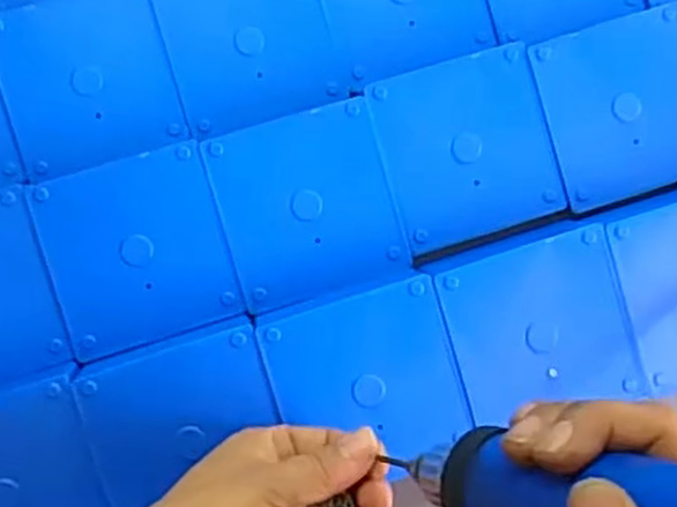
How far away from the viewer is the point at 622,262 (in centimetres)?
43.6

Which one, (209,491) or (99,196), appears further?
(99,196)

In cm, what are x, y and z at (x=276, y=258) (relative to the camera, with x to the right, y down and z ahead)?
(-3.2, 0.2, 44.4)

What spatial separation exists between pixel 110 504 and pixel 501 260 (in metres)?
0.22

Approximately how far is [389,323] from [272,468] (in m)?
0.10

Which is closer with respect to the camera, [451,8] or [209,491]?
[209,491]

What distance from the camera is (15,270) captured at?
42.6cm

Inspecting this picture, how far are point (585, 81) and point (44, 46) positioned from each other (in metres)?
0.29

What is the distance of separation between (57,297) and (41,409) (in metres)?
0.06

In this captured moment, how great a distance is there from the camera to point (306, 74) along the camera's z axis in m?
0.47

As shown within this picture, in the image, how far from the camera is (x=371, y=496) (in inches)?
14.56

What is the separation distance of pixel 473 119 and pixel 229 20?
0.14 meters

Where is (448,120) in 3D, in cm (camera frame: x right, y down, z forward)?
(5.8, -7.0, 44.8)

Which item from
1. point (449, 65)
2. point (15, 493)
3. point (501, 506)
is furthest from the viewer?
point (449, 65)

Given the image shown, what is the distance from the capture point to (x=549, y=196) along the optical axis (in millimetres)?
461

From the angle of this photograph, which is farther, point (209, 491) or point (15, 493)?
point (15, 493)

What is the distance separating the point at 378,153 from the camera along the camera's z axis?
44.4 cm

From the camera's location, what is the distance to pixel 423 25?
47.5 centimetres

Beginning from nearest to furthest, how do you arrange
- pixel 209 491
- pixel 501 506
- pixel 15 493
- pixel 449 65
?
pixel 501 506 → pixel 209 491 → pixel 15 493 → pixel 449 65

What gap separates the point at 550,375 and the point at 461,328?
2.07 inches

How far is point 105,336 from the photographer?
0.44 meters

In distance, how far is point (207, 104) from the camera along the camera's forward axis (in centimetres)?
46.3

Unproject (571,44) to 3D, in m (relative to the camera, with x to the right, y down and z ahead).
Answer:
(0.124, -0.111, 0.453)
